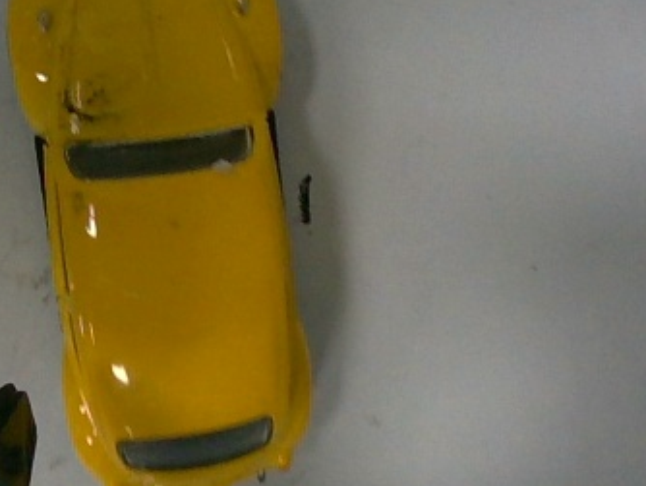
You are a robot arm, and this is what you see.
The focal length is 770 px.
What about the toy at [161, 219], within 7.3 centimetres of the jaw tips? Yes or no?
Yes.
